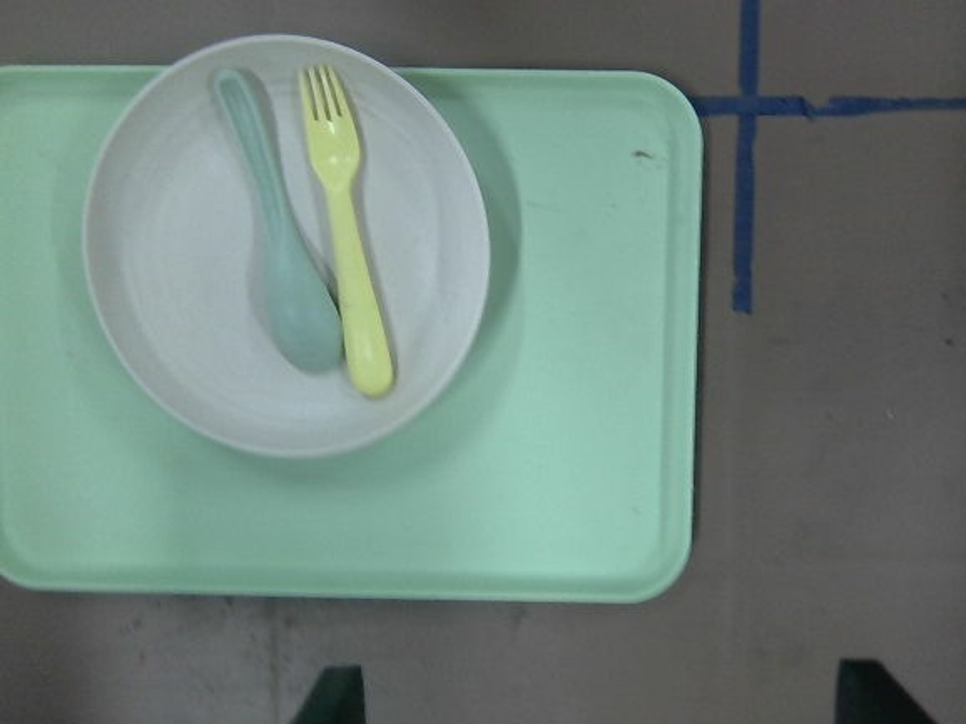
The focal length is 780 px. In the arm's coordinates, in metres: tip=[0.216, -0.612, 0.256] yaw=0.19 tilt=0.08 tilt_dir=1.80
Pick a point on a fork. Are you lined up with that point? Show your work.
Fork: at (331, 137)
Spot straight below the gripper: (567, 499)
Offset right in the picture ~ -0.112 m
Offset up in the picture ~ 0.184 m
Picture right, in the arm's axes = (cos(yaw), sin(yaw)) = (cos(0.19), sin(0.19)) = (0.982, 0.189)
Picture up, in the arm's axes = (-sin(yaw), cos(yaw)) = (-0.189, 0.982)
Move = offset right * picture right + offset up * picture up = -0.112 * (0.982, 0.189) + 0.184 * (-0.189, 0.982) = (-0.145, 0.160) m
New position = tip + move = (0.216, -0.612) + (-0.145, 0.160) = (0.071, -0.452) m
Distance to move = sqrt((-0.145)**2 + 0.160**2) = 0.216 m
Lined up (within 0.02 m)? 0.216 >= 0.02, so no
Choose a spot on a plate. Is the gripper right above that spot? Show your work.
Plate: at (172, 243)
Spot straight below the gripper: (567, 499)
Offset right in the picture ~ -0.199 m
Offset up in the picture ~ 0.136 m
Picture right, in the arm's axes = (cos(yaw), sin(yaw)) = (cos(0.19), sin(0.19)) = (0.982, 0.189)
Picture up, in the arm's axes = (-sin(yaw), cos(yaw)) = (-0.189, 0.982)
Move = offset right * picture right + offset up * picture up = -0.199 * (0.982, 0.189) + 0.136 * (-0.189, 0.982) = (-0.221, 0.096) m
New position = tip + move = (0.216, -0.612) + (-0.221, 0.096) = (-0.005, -0.516) m
Distance to move = sqrt((-0.221)**2 + 0.096**2) = 0.241 m
Lined up (within 0.02 m)? 0.241 >= 0.02, so no
